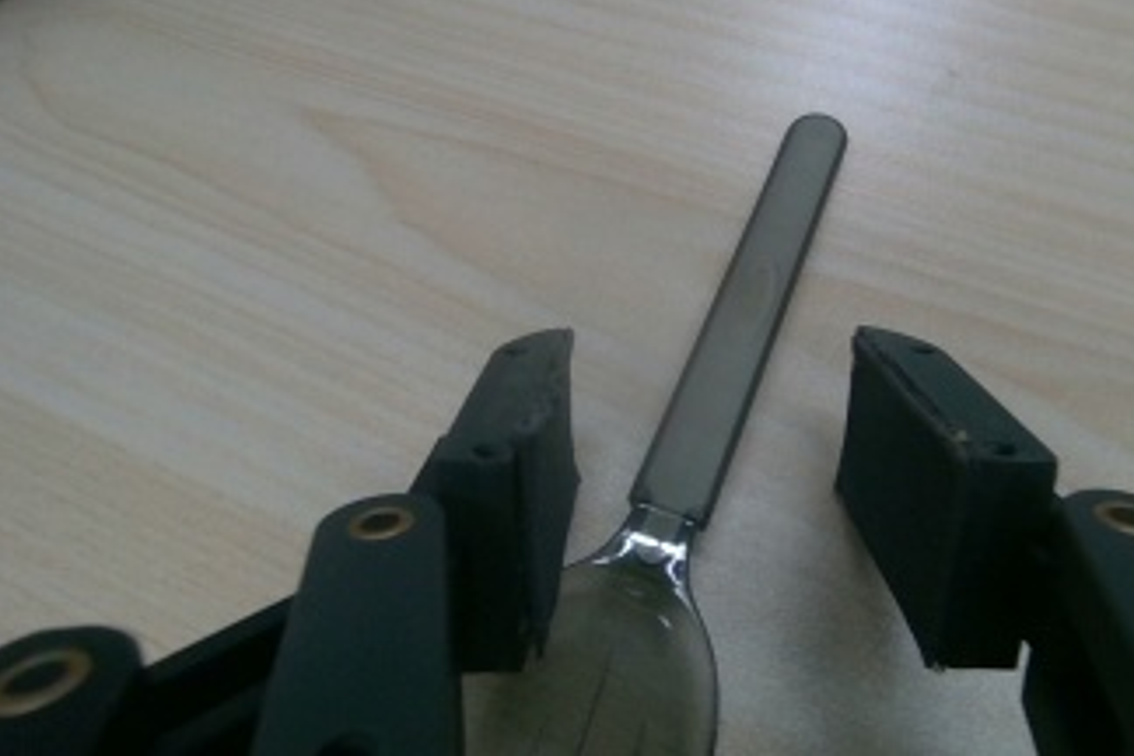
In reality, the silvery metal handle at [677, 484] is 11 mm wide.
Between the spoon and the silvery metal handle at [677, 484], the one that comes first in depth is the spoon.
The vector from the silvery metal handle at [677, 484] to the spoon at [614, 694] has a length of 32 mm.
